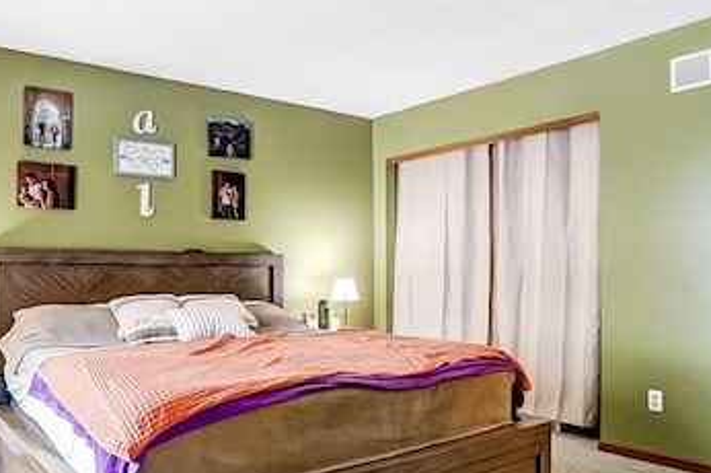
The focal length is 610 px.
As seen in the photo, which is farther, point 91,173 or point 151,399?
point 91,173

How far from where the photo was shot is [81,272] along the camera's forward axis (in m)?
3.69

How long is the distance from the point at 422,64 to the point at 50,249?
2.68m

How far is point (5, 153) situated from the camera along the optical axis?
3475 mm

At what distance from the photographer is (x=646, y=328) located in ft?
12.4

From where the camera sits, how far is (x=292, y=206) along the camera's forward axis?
4.93m

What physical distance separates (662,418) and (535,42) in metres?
2.30

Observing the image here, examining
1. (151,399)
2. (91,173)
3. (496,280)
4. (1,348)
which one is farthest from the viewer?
(496,280)

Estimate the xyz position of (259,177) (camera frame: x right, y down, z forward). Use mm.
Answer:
(-763, -449, 4722)

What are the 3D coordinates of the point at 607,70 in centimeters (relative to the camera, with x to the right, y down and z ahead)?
(150, -100, 404)

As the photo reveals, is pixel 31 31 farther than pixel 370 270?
No

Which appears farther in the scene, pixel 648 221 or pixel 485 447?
pixel 648 221

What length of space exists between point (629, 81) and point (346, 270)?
8.16 feet

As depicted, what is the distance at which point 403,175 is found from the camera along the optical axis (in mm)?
5460

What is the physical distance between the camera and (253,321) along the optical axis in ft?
12.5

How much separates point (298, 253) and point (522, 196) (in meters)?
1.74

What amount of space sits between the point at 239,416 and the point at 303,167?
10.8 ft

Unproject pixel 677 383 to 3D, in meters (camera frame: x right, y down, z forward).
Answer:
(1.76, 0.83, 3.64)

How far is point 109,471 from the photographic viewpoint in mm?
1715

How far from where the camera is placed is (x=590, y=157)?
4329mm

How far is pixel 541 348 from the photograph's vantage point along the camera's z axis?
450cm

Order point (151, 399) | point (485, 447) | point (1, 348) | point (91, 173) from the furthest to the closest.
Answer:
point (91, 173), point (1, 348), point (485, 447), point (151, 399)

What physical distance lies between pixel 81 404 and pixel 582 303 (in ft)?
11.0
